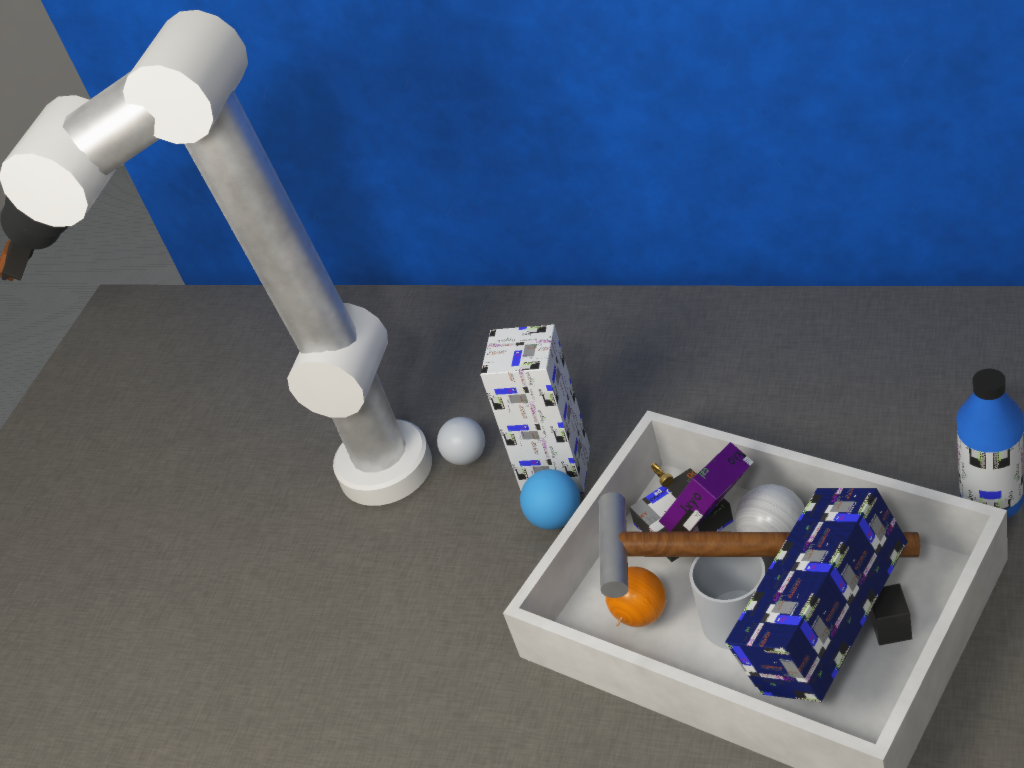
Relative to the camera, the point at <547, 721> sits at a depth of 1.44 meters.
Of the point at <598, 630> and the point at <1, 154>, the more remote from the camera is the point at <1, 154>.
Measured from the camera, the closer of the box seen at <817, 593> and the ball seen at <549, 499> is the box.
The z-distance from the camera to the hammer seen at <679, 544> is 1.41 meters.
Along the camera's viewing axis, the bottle seen at <991, 444> is 1.41 meters out.
The point at <30, 728> appears at a camera distance of 1.59 meters.
